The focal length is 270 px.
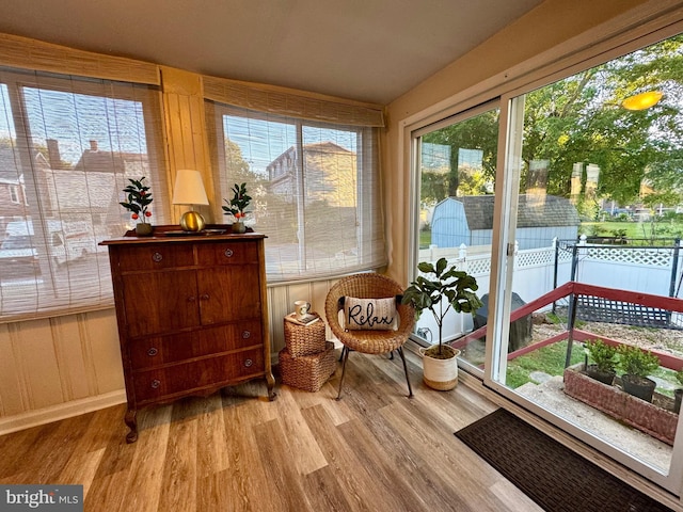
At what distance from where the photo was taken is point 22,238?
1.56 meters

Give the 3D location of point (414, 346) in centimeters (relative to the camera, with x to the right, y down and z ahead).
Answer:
(70, 86, 258)

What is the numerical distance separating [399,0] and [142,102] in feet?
5.48

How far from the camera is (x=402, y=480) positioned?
1.30 meters

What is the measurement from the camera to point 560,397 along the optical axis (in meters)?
1.65

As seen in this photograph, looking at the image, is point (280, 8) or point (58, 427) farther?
point (58, 427)

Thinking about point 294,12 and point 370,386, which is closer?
point 294,12

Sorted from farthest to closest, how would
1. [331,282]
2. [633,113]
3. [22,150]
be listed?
1. [331,282]
2. [22,150]
3. [633,113]

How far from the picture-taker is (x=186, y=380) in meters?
1.64

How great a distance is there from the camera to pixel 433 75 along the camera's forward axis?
206 cm

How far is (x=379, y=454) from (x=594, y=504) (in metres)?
0.94

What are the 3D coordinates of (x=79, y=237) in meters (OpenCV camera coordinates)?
(-1.62, -0.12, 1.67)

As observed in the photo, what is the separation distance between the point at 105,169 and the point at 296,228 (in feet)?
4.24

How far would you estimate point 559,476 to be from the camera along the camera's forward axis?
51.3 inches

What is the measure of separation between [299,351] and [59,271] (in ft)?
5.17

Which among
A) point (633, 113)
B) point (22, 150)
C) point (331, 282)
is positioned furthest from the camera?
point (331, 282)

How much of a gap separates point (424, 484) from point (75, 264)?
233 cm

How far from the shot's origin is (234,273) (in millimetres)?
1683

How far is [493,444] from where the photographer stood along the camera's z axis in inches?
58.4

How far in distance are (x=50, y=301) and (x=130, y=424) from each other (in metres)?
0.89

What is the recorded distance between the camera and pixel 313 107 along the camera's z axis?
2.23 m

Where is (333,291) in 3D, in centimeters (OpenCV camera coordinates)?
(-6, 29, 217)

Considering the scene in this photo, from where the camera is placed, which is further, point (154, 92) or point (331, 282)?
point (331, 282)
